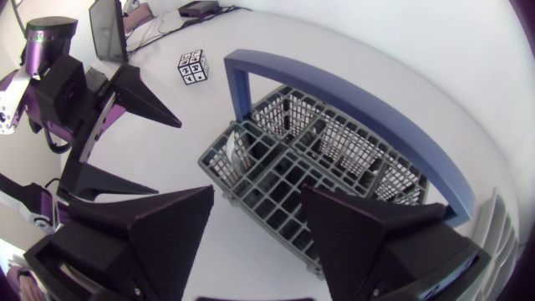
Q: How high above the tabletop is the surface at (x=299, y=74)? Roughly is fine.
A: 21 cm.
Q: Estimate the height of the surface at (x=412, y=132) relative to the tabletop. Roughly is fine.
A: 22 cm.
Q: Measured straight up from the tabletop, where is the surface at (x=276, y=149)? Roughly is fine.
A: 12 cm.
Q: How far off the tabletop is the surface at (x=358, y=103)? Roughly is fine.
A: 21 cm.
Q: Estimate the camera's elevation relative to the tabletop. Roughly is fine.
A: 28 cm.
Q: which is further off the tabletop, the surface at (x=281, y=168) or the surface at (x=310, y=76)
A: The surface at (x=310, y=76).
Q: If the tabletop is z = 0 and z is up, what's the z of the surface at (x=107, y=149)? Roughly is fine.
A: 0 cm.
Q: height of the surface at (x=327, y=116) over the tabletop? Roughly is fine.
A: 11 cm.
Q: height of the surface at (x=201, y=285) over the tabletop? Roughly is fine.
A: 0 cm.
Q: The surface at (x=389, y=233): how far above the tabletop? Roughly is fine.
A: 23 cm.
